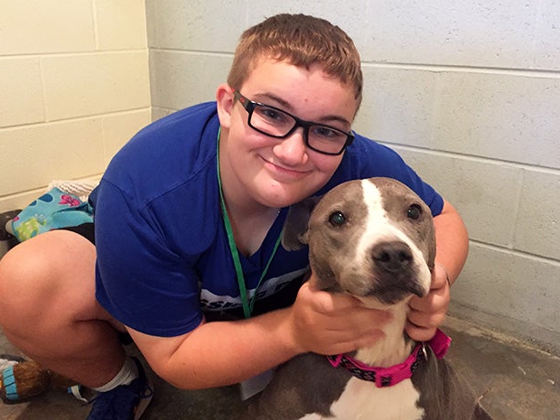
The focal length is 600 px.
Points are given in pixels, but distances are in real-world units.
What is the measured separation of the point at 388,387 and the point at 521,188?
1016 mm

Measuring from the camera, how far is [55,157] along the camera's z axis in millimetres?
2556

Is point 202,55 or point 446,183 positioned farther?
point 202,55

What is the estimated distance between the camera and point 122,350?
1607 millimetres

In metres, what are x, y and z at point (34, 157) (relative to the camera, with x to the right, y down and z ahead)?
(-1.02, -0.22, 2.48)

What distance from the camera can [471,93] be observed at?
1.91 metres

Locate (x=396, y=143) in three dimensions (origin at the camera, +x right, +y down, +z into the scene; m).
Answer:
(0.41, -0.23, 2.12)

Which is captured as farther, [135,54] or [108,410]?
[135,54]

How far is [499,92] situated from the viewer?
1862 millimetres

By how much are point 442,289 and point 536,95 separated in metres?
0.93

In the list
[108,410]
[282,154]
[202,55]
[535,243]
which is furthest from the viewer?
[202,55]

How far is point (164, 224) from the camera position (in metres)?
1.20

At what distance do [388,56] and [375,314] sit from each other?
1.18m

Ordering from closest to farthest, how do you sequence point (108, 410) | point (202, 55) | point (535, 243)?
point (108, 410) < point (535, 243) < point (202, 55)

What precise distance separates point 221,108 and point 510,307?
1.33m

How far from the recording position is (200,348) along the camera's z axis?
1.24 metres

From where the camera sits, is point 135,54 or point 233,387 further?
point 135,54

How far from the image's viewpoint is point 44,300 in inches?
54.2

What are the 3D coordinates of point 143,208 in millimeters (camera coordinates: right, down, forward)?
(-271, -4, 1182)

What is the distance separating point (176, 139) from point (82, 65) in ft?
4.88

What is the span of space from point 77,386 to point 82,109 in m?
1.37

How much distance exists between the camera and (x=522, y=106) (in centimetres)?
184

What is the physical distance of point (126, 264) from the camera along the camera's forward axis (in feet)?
3.89
